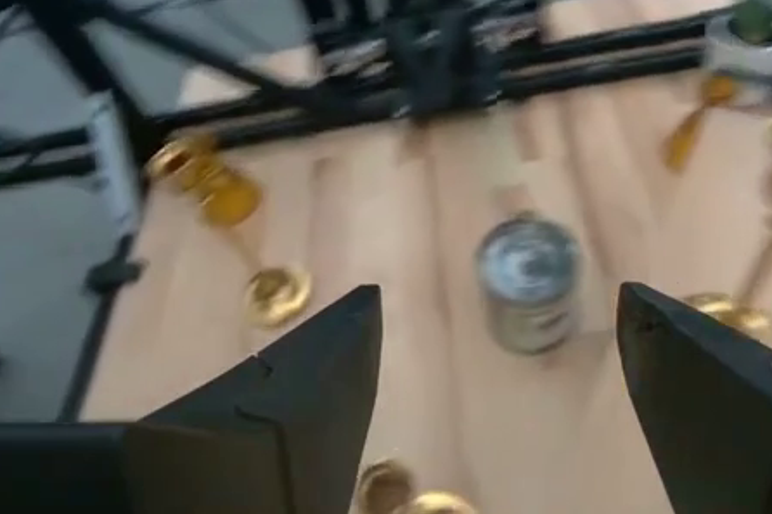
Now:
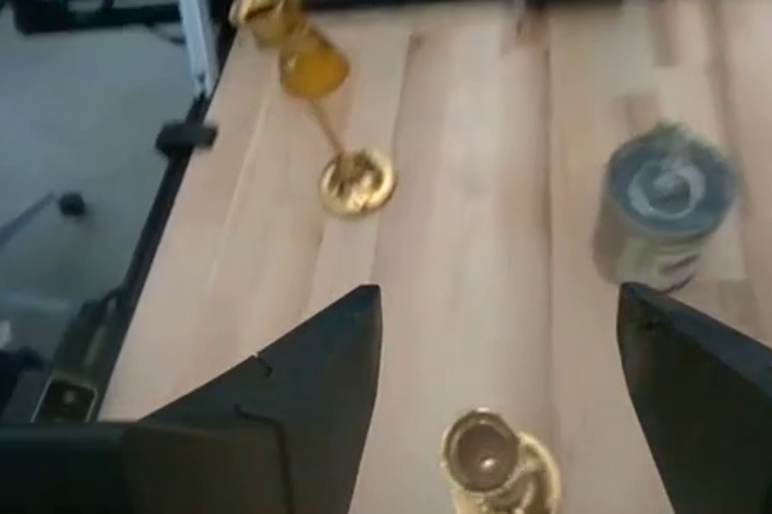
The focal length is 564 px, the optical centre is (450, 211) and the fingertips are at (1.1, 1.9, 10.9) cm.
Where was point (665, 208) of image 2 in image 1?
[529, 278]
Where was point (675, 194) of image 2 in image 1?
[537, 266]
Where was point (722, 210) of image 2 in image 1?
[574, 273]
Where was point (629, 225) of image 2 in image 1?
[502, 297]
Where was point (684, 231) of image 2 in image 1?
[547, 295]
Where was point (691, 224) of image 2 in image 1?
[551, 288]
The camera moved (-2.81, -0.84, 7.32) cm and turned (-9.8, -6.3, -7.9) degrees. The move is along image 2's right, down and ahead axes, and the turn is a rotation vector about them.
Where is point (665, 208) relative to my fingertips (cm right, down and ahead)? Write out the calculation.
Match in image 1: (529, 278)
Lens distortion: small
Corrected for the turn = (529, 278) rotated by (9.8, 6.3, 7.9) degrees = (589, 196)
Shift in x = 589 - 665 = -76 px
Pixels from centre = 589 - 450 = 139 px
Depth = (focal length * move right - pixels from centre * move ahead) / shift = (564 * (-2.81) - 139 * 7.32) / (-76) = (-1584.84 - 1017.48) / (-76) = -2602.32 / (-76) = 34.2 cm
Right of the camera = (x - centre x) * depth / focal length = (665 - 450) * 34.2 / 564 = 13.0 cm
Down from the camera = (y - centre y) * depth / focal length = (208 - 211) * 34.2 / 564 = -0.2 cm
Offset = (right, down, depth) - fingertips = (13.0, -0.2, 34.2) - (1.1, 1.9, 10.9) = (11.9, -2.1, 23.3) cm
Would closing now pinch that exact spot? no
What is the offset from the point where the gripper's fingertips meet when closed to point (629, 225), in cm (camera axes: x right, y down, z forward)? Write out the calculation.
Match in image 1: (502, 297)
Lens distortion: small
Corrected for the turn = (502, 297) rotated by (9.8, 6.3, 7.9) degrees = (559, 211)
Shift in x = 559 - 629 = -70 px
Pixels from centre = 559 - 450 = 109 px
Depth = (focal length * move right - pixels from centre * move ahead) / shift = (564 * (-2.81) - 109 * 7.32) / (-70) = (-1584.84 - 797.88) / (-70) = -2382.72 / (-70) = 34.0 cm
Right of the camera = (x - centre x) * depth / focal length = (629 - 450) * 34.0 / 564 = 10.8 cm
Down from the camera = (y - centre y) * depth / focal length = (225 - 211) * 34.0 / 564 = 0.8 cm
Offset = (right, down, depth) - fingertips = (10.8, 0.8, 34.0) - (1.1, 1.9, 10.9) = (9.7, -1.1, 23.1) cm
Would closing now pinch that exact spot? no
